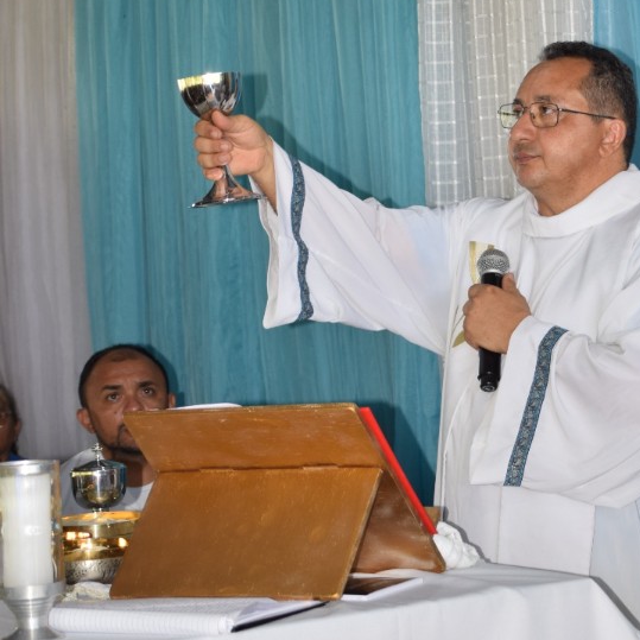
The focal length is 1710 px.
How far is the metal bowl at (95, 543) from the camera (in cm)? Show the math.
Endpoints: (61, 521), (137, 520)
Actual size ≈ 12.5 cm
Apparent size = √((137 − 61)² + (521 − 520)²) = 76 px
Depth = focal length × actual size / apparent size = 1710 × 12.5 / 76 = 281.2 cm
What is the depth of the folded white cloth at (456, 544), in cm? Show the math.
Endpoints: (441, 520), (463, 569)
Actual size ≈ 8.6 cm
Apparent size = √((463 − 441)² + (569 − 520)²) = 54 px
Depth = focal length × actual size / apparent size = 1710 × 8.6 / 54 = 272.3 cm
